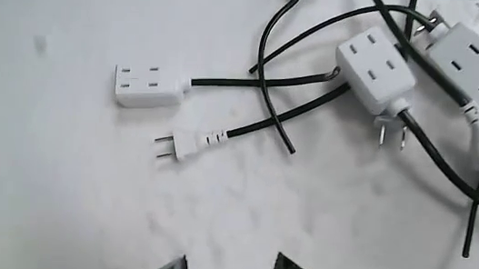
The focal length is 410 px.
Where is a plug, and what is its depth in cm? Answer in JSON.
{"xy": [154, 85], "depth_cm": 29.6}
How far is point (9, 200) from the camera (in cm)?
33.8
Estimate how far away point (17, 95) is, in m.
0.35
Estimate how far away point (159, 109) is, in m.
0.31
